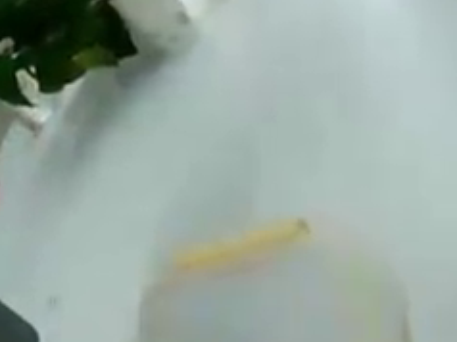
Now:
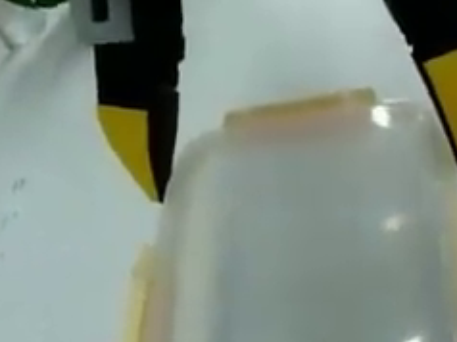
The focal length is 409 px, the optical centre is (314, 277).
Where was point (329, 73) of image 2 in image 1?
[336, 174]
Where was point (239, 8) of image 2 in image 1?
[238, 83]
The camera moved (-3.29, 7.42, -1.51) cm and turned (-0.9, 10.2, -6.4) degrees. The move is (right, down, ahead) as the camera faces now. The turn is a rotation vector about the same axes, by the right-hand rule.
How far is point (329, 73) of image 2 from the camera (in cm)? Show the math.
Same point in image 1: (336, 174)
Lens distortion: too large to triangulate
Depth by eye ≈ 25.9 cm
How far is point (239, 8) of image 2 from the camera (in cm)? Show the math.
Same point in image 1: (238, 83)
Lens distortion: too large to triangulate
Depth by eye ≈ 33.5 cm
